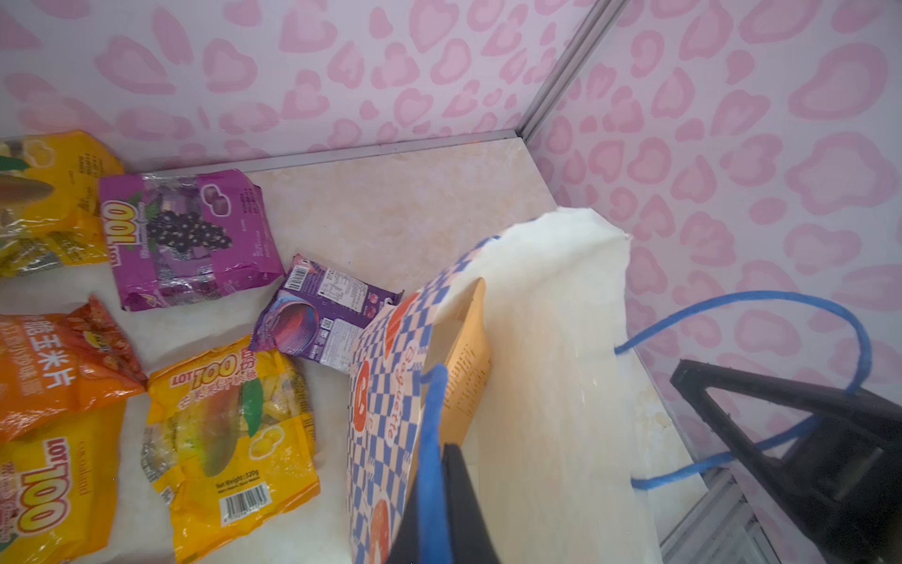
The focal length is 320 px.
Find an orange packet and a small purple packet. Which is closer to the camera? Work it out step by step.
Orange packet: pixel (70, 367), depth ≈ 28.5 cm
Small purple packet: pixel (317, 314), depth ≈ 38.7 cm
Comparison: 28.5 < 38.7
Answer: orange packet
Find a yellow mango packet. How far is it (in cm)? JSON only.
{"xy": [227, 453], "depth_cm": 31.5}
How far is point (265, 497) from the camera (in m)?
0.315
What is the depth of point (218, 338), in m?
0.385
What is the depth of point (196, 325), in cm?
38.2
